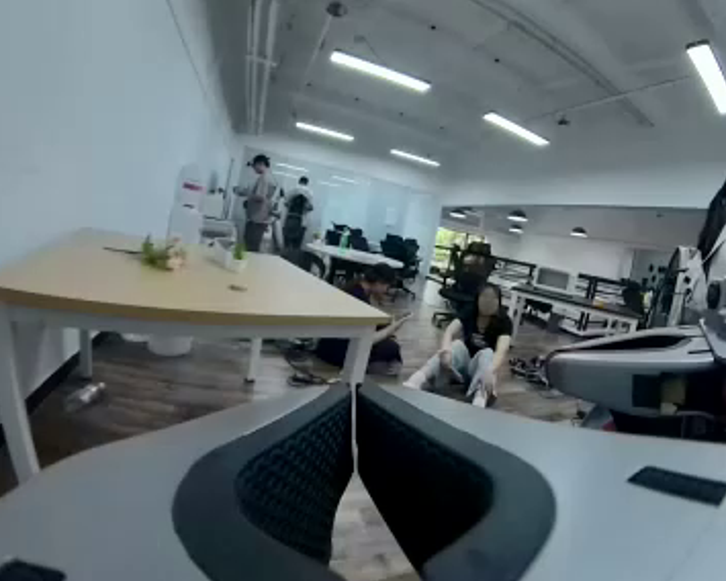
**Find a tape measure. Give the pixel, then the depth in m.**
I don't see the tape measure anywhere in the frame.

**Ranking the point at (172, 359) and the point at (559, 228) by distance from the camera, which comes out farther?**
The point at (559, 228), it's more distant.

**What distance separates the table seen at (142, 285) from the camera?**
0.65 m or so.

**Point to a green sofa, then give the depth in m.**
There isn't a green sofa in this view.

